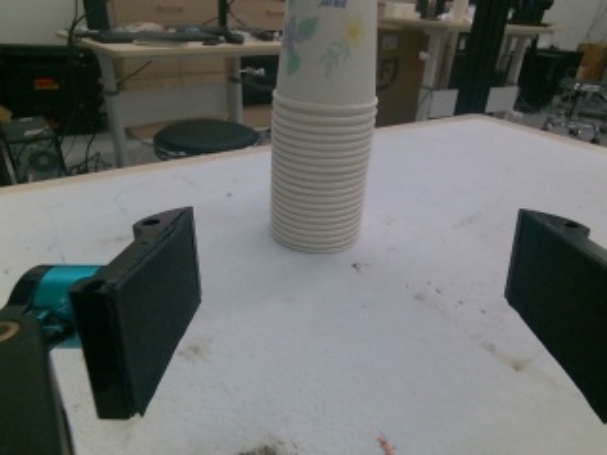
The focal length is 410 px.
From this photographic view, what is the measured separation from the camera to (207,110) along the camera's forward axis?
1.988 m

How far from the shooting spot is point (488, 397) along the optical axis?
19.9 centimetres

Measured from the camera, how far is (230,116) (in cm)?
205.2

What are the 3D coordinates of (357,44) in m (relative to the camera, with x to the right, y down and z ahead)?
(0.032, -0.109, 0.243)

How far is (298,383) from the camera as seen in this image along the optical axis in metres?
0.202

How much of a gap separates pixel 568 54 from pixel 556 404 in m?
4.096

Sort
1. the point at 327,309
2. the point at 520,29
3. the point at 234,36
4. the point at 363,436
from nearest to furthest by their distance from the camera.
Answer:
the point at 363,436, the point at 327,309, the point at 234,36, the point at 520,29

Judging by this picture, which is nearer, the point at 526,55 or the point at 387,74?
the point at 387,74

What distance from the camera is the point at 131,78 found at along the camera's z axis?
179.1 cm

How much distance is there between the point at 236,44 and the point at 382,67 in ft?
4.421

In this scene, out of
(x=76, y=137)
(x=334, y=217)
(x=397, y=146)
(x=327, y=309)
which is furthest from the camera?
(x=76, y=137)

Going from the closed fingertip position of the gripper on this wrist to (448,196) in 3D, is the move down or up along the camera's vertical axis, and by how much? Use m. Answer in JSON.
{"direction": "up", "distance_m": 0.039}

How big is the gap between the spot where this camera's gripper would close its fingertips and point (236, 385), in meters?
0.121

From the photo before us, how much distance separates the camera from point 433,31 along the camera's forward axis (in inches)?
84.91

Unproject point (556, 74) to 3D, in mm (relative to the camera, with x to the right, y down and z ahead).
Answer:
(2143, -1293, 3387)

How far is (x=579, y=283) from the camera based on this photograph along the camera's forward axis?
7.9 cm

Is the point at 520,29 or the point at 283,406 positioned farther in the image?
the point at 520,29

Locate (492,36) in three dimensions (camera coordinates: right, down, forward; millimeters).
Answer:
(624, -631, 1332)

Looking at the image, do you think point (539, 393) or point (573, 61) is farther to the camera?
point (573, 61)

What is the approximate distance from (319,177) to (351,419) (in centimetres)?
15.1

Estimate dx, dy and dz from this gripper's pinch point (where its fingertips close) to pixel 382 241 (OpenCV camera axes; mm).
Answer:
(49, 4, 212)

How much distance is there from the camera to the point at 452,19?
214.6 centimetres

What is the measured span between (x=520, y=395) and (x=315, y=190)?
6.61 inches

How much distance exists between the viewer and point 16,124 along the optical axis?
152.5 centimetres

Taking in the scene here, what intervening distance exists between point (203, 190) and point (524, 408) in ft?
1.015

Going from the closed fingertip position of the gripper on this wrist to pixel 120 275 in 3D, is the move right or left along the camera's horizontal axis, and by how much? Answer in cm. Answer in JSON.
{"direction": "left", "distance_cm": 4.4}

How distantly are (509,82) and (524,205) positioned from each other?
263.4cm
